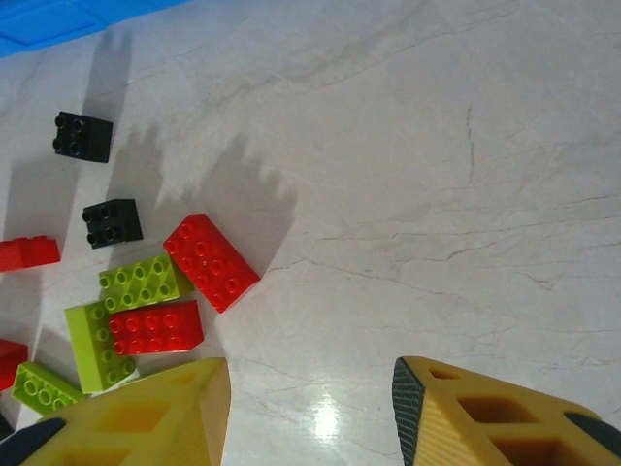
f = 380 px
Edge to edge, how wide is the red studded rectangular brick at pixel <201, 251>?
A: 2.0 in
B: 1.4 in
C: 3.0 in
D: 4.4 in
B

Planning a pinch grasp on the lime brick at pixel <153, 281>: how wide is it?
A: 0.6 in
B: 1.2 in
B

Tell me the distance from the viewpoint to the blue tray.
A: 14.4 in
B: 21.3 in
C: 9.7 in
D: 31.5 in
C

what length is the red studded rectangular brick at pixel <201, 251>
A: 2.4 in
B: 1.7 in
A

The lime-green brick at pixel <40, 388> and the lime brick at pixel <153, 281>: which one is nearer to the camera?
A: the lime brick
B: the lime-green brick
A

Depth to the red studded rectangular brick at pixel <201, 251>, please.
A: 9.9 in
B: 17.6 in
A

